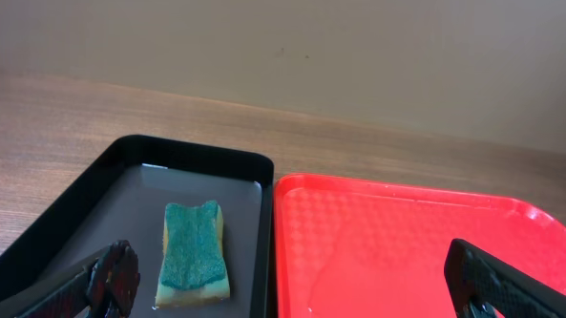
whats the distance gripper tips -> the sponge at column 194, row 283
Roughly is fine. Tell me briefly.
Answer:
Approximately 17 centimetres.
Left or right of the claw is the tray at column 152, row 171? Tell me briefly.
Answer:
The tray at column 152, row 171? left.
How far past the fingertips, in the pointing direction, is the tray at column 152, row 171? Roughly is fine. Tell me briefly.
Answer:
26 centimetres forward.
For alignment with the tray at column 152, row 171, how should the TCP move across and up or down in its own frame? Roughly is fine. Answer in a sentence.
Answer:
You'd move 17 centimetres left and 12 centimetres down.
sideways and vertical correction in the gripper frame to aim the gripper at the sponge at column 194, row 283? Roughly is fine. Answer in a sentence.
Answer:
Shift 7 centimetres left and 13 centimetres down.
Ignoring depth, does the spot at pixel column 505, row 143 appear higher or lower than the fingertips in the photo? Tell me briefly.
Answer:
The spot at pixel column 505, row 143 is higher in the photo.
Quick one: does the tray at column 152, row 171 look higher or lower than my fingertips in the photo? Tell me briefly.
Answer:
The tray at column 152, row 171 is higher in the photo.
